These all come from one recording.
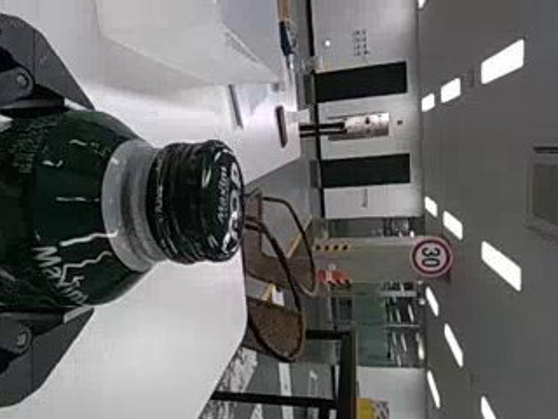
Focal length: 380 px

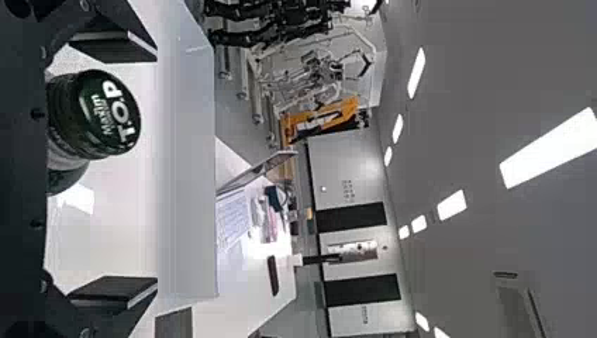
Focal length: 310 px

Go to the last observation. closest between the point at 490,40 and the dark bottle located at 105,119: The dark bottle located at 105,119
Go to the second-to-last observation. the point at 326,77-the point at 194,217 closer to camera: The point at 194,217
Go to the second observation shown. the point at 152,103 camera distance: 1.4 ft
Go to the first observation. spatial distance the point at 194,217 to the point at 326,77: 25.6 ft
